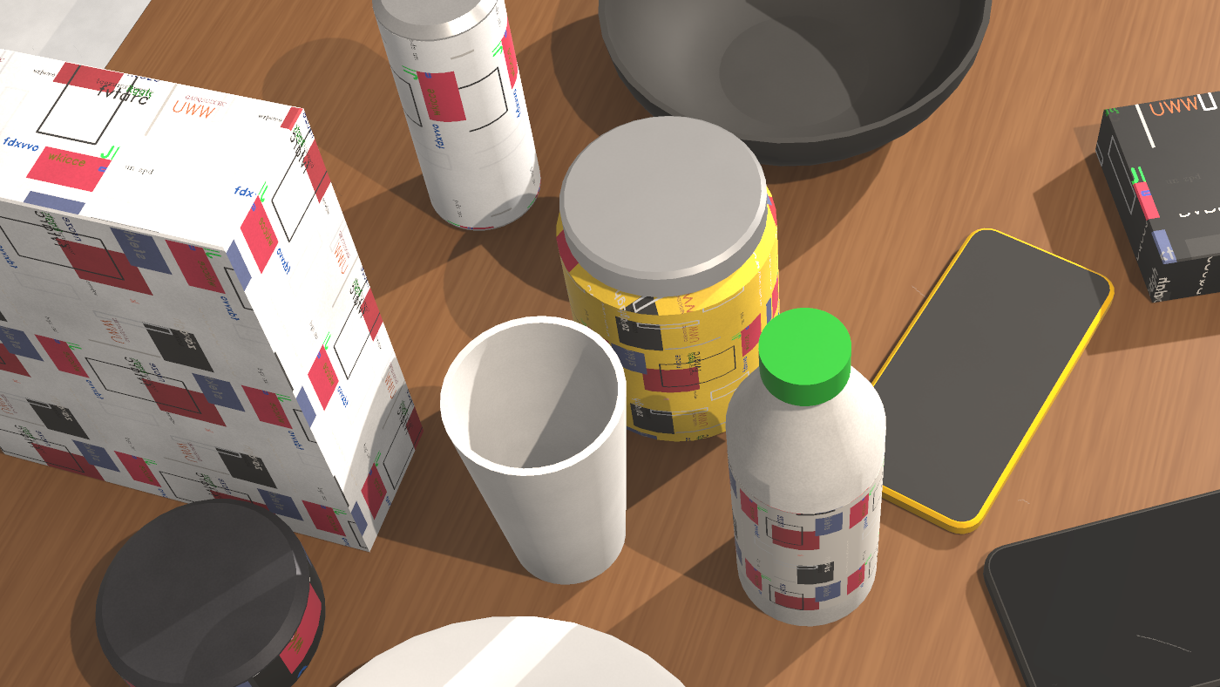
Hey, which is nearer the camera, the box at x=190, y=302 or the can at x=211, y=601?

box

Hey, which is nearer the camera, pixel x=361, y=159 or pixel x=228, y=330?

pixel x=228, y=330

Hey, which is nearer the camera, the bottle at x=806, y=472 or pixel x=1200, y=98?

bottle at x=806, y=472

Hey, which is nearer the camera, pixel x=437, y=208 or pixel x=1100, y=676?

pixel x=1100, y=676

What depth does the camera see the jar at x=672, y=266 at in metres? Digits only.

0.620

What's the range from the camera to pixel x=27, y=149 in metres? Digits only.

0.560

What's the distance to pixel x=606, y=308 from the camera position in metres? Digits only.

0.641

